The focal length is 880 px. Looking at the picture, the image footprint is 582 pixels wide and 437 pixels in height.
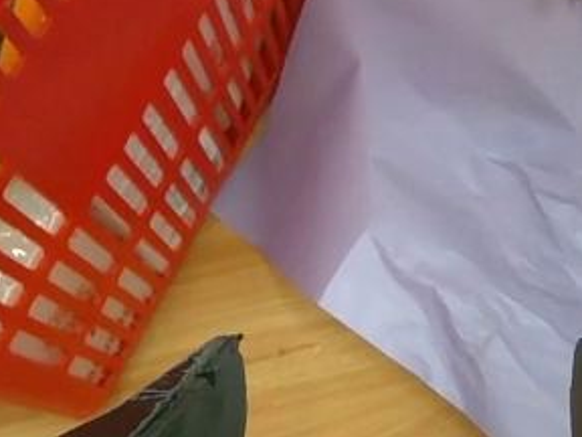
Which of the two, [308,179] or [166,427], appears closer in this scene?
[166,427]

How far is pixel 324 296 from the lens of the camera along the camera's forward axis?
1.270 feet

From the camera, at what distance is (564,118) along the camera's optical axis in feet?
1.409

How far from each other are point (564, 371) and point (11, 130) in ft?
0.780

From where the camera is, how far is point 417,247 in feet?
1.283

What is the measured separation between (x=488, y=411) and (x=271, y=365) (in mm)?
108

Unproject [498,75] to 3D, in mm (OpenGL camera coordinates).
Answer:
(108, 74, -446)

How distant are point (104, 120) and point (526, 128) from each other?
0.681 ft

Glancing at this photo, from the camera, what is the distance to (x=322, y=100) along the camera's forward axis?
447 mm

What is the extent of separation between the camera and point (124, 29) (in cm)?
32.6

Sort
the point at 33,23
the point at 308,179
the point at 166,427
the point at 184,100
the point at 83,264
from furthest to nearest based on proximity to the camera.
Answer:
1. the point at 308,179
2. the point at 184,100
3. the point at 83,264
4. the point at 33,23
5. the point at 166,427

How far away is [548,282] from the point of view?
385mm

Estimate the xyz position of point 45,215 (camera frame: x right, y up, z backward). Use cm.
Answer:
(-8.6, 0.1, -32.7)

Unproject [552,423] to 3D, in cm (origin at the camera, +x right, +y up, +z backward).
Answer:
(11.2, -8.7, -35.7)

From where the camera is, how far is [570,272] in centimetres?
38.6

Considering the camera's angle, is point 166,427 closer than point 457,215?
Yes

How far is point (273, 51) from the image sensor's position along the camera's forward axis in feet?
1.490

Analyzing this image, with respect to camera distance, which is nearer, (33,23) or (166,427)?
(166,427)

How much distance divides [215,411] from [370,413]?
28.3 cm

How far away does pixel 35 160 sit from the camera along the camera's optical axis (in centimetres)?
30.8

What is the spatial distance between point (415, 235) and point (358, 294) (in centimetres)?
3.8

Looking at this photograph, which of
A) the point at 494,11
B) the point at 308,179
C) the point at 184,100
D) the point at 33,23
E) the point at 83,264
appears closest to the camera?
the point at 33,23

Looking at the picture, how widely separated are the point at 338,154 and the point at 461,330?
10.7 centimetres
